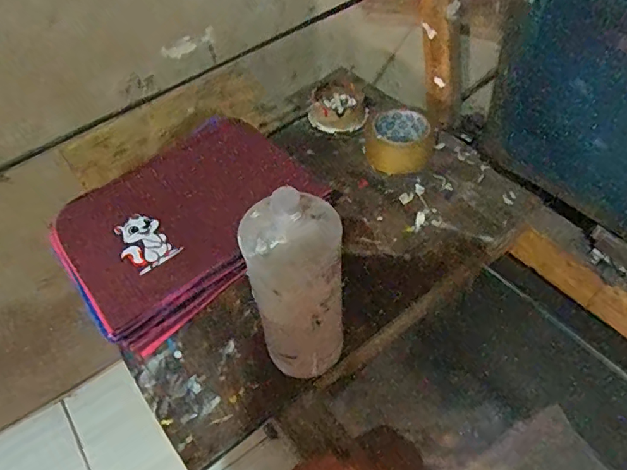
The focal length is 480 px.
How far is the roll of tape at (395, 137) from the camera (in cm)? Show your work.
Edges: (365, 141), (434, 141)
Actual size ≈ 10.2 cm
Size in the image = 434 - 365 = 69 px
Depth = focal length * actual size / size in the image = 480 * 10.2 / 69 = 71.0 cm
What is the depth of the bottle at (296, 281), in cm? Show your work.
Edges: (276, 188), (327, 371)
Actual size ≈ 17.3 cm
Size in the image = sqrt((327 - 276)^2 + (371 - 188)^2) = 190 px
Depth = focal length * actual size / size in the image = 480 * 17.3 / 190 = 43.7 cm
